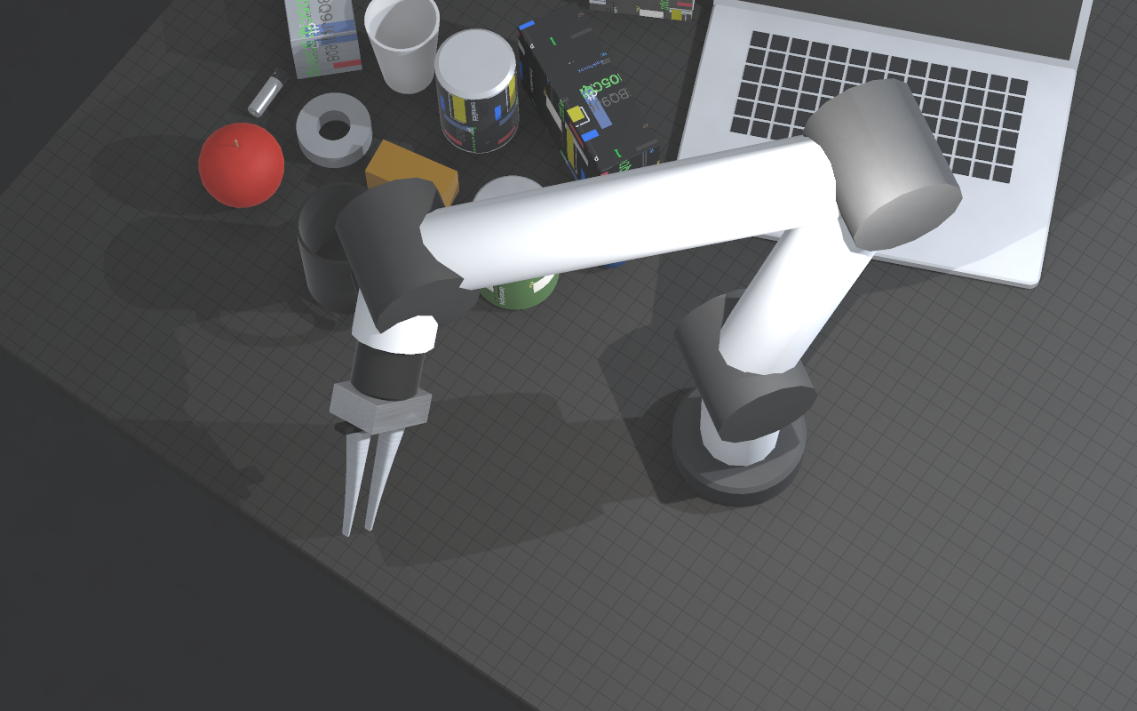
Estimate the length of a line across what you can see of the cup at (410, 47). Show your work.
Real size ≈ 5.9 cm
Edge pixels: (372, 47), (436, 47)
Apparent size = 436 - 372 = 64 px
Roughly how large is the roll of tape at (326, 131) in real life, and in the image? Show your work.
Real size ≈ 6.9 cm
Edge pixels: (297, 136), (371, 124)
Apparent size = √((371 - 297)² + (136 - 124)²) = 75 px
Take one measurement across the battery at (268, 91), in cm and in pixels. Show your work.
Real size ≈ 5.2 cm
Edge pixels: (252, 114), (284, 71)
Apparent size = √((284 - 252)² + (114 - 71)²) = 54 px
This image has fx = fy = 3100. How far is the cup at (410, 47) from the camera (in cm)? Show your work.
Depth = focal length × real size / apparent size = 3100 × 5.9 / 64 = 285.8 cm
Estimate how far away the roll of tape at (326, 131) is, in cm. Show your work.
Depth = focal length × real size / apparent size = 3100 × 6.9 / 75 = 285.2 cm
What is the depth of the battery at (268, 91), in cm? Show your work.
Depth = focal length × real size / apparent size = 3100 × 5.2 / 54 = 298.5 cm
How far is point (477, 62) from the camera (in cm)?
281.2
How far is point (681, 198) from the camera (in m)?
2.40
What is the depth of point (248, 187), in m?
2.83
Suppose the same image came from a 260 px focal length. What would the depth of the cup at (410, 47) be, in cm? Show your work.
Depth = focal length × real size / apparent size = 260 × 5.9 / 64 = 24.0 cm
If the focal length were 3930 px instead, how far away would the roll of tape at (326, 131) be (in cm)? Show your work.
Depth = focal length × real size / apparent size = 3930 × 6.9 / 75 = 361.6 cm
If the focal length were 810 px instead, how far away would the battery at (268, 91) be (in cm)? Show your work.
Depth = focal length × real size / apparent size = 810 × 5.2 / 54 = 78.0 cm
